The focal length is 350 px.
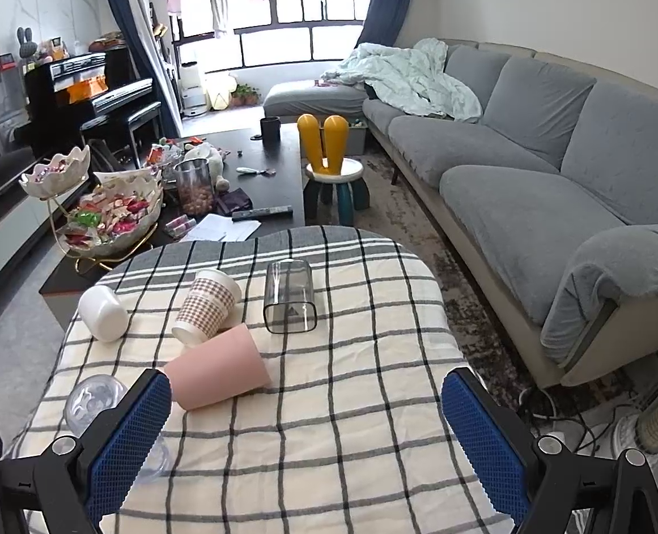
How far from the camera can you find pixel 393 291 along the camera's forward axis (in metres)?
0.508

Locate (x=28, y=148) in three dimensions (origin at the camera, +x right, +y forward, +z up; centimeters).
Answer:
(-200.7, 159.8, 82.8)

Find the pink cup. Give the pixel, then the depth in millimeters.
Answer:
(219, 376), 336 millimeters

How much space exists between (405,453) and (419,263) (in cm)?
32.1

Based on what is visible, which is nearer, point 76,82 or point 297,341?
point 297,341

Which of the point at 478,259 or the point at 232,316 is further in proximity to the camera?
the point at 478,259

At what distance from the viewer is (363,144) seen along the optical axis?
2372 millimetres

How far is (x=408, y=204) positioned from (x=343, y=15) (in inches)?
142.39

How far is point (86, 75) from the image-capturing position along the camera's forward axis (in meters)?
1.969

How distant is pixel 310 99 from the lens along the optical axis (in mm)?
2316

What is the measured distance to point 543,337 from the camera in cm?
63.5

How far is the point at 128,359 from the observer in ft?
1.328

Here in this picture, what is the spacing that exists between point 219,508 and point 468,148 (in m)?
1.417

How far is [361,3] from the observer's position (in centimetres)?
362.9

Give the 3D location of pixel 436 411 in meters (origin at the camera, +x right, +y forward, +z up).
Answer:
(0.120, 0.349, -0.158)

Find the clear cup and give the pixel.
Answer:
[97,404]

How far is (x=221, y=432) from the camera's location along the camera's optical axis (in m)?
0.332

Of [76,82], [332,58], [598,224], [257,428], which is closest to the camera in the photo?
[257,428]

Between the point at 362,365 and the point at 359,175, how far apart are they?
4.073 ft
